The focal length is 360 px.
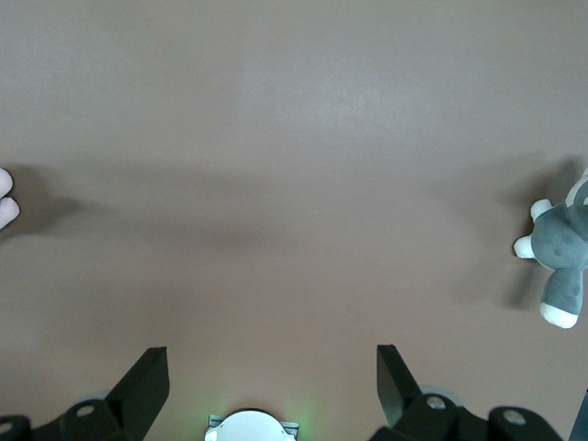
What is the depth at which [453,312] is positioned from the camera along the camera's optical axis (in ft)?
2.236

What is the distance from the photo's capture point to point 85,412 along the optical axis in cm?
10.2

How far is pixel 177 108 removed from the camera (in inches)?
22.89

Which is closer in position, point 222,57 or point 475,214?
point 222,57

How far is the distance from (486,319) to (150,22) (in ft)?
2.597

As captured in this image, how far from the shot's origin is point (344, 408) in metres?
0.728

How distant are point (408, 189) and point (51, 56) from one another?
62.2 cm

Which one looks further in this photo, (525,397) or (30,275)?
(525,397)

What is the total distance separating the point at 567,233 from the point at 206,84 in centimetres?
62.6

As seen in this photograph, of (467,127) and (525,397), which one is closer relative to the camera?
(467,127)

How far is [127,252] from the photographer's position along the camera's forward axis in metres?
0.638

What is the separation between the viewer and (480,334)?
2.278 ft

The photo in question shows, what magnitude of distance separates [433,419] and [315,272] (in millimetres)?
561

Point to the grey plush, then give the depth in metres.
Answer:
[560,254], 0.571 metres

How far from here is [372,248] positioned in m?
0.648

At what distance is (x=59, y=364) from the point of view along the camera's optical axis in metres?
0.689

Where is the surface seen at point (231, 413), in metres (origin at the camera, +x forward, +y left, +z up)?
(0.727, 0.132, -0.395)

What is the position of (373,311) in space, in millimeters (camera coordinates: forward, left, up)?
(678, -147, -172)
